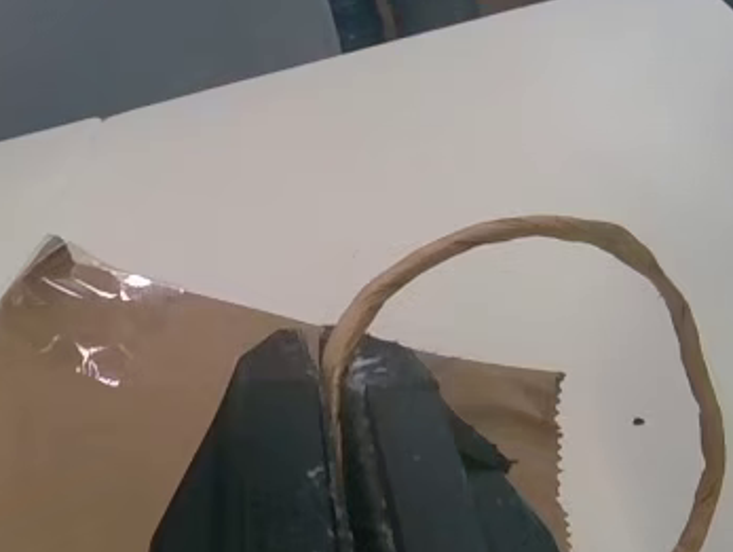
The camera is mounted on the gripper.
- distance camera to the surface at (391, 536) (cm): 6
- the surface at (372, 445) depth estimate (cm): 7
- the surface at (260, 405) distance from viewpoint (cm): 7
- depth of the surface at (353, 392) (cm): 8
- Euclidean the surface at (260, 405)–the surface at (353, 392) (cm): 1
